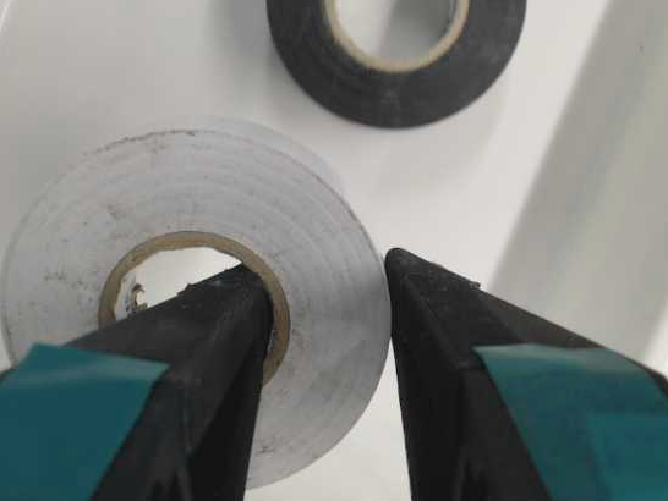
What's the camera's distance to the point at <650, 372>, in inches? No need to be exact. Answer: 4 in
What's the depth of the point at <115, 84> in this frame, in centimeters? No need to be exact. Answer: 22 cm
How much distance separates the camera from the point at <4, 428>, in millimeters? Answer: 78 mm
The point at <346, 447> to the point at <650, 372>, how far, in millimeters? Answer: 146 mm
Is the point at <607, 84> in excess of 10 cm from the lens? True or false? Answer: true
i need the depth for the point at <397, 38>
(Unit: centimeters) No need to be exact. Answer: 22 cm
